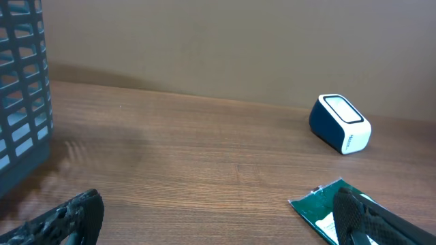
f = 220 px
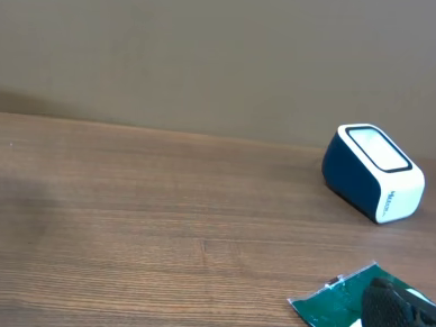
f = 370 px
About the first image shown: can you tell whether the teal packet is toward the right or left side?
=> right
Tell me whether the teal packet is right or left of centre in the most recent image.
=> right
